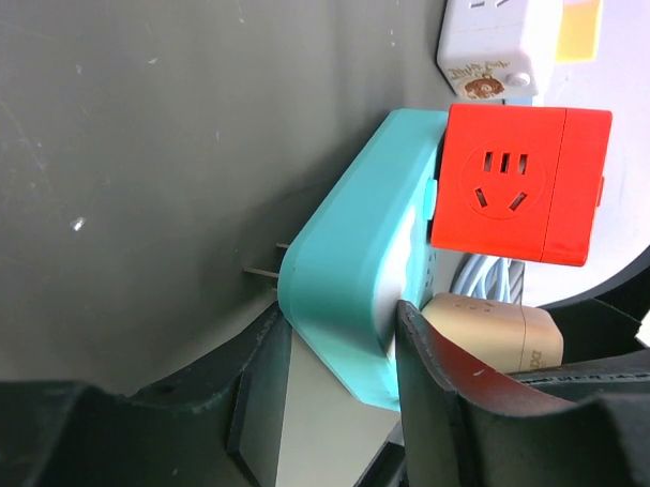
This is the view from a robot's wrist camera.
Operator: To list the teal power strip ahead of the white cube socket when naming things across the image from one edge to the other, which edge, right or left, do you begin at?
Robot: Left
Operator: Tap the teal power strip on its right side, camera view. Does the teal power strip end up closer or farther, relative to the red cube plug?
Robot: Farther
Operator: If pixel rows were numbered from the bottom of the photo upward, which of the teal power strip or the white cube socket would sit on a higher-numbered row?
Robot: The white cube socket
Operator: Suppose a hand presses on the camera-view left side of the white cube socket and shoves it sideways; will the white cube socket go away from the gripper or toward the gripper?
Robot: Away from the gripper
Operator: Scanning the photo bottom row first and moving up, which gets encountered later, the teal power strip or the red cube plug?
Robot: The red cube plug
